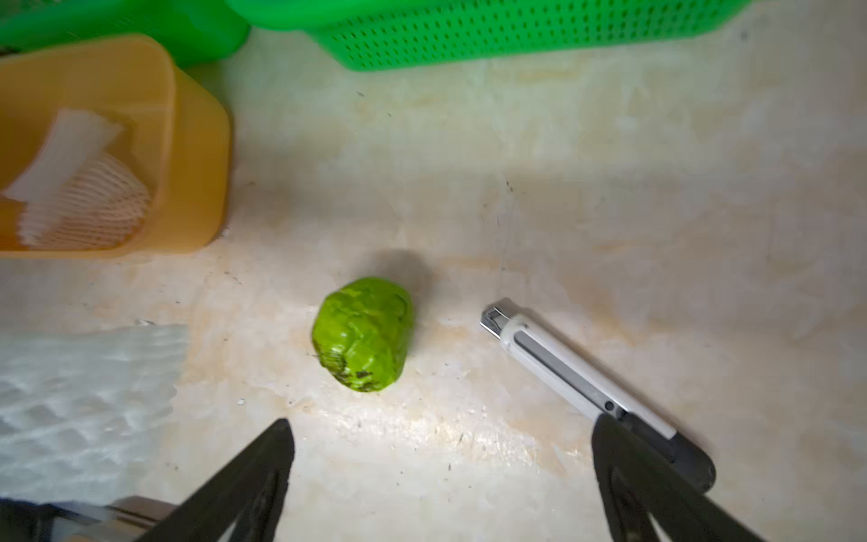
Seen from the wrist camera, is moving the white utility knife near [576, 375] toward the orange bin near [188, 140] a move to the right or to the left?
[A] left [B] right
[A] left
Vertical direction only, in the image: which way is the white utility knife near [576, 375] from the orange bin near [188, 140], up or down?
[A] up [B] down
[B] down
